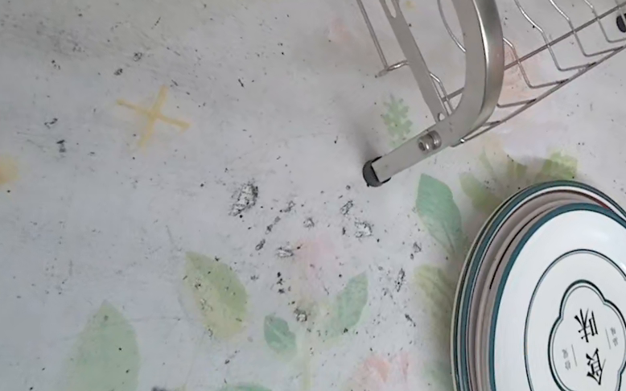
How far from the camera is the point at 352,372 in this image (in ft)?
1.04

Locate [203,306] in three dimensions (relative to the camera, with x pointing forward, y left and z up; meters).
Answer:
(0.297, 0.048, -0.048)

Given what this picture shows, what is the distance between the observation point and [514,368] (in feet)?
1.05

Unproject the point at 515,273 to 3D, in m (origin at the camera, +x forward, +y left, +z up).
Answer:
(0.326, -0.125, -0.046)

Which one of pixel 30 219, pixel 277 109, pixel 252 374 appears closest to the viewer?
pixel 30 219

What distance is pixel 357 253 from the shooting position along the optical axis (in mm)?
328

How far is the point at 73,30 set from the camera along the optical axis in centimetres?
29.4

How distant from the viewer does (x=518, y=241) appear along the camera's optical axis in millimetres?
321

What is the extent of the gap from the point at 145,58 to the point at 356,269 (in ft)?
0.50

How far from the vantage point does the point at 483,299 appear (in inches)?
12.42

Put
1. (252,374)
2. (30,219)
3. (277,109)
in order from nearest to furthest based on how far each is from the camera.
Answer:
(30,219), (252,374), (277,109)

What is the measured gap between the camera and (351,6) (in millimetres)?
349

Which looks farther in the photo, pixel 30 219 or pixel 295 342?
pixel 295 342

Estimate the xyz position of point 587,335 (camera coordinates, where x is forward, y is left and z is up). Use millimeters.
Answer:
(344, -183, -89)

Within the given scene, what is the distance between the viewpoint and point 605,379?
343 millimetres

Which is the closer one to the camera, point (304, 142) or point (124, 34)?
point (124, 34)

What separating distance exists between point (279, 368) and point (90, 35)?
0.18 metres

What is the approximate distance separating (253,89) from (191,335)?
122 millimetres

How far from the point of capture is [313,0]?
0.34m

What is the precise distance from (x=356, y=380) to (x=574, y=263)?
16.1 cm

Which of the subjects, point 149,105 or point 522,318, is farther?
point 522,318

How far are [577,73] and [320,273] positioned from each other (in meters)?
0.27
